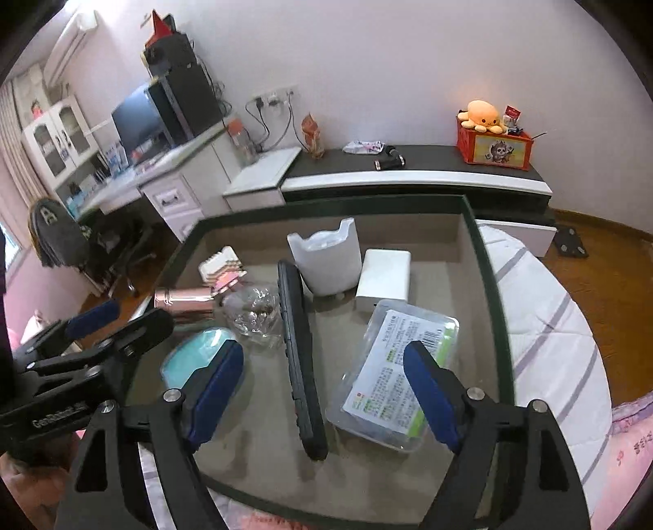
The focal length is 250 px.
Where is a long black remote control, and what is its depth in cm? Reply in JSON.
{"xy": [298, 337], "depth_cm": 15.7}
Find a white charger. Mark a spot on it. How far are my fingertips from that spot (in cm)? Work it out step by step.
Where the fingertips would meet: pixel (323, 348), depth ≈ 12.9 cm
White charger: pixel (386, 269), depth ≈ 19.4 cm
Forward = object depth - fingertip depth = 19.4 - 12.9 = 6.5 cm
Right of the fingertips ≈ 5.0 cm
Down from the fingertips ≈ -4.4 cm
Total distance = √(forward² + right² + down²) = √(6.5² + 5.0² + (-4.4)²) = 9.3 cm
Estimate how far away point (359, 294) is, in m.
0.185
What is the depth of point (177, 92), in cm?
73.1
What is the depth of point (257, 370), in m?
0.190
